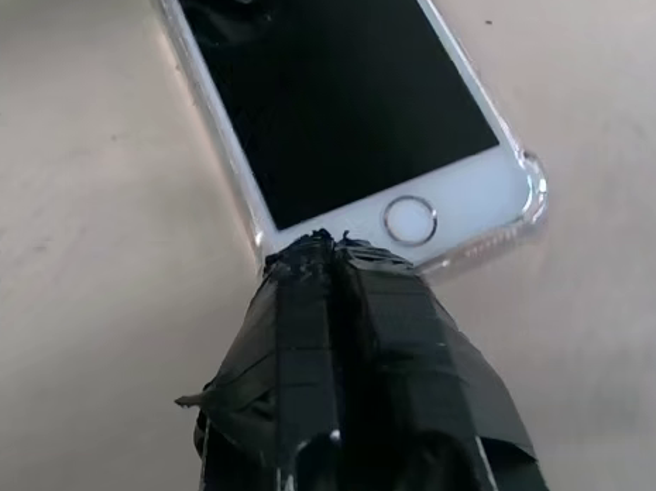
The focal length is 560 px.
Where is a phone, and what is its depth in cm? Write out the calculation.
Pixel: (423, 151)
Endpoints: (222, 141), (453, 39)
Size in the image = sqrt((453 - 222)^2 + (141 - 39)^2) = 253 px
Actual size ≈ 5.5 cm
Distance = focal length * actual size / size in the image = 560 * 5.5 / 253 = 12.2 cm
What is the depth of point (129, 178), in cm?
11.2
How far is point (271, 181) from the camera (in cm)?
11.1
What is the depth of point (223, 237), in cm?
10.8
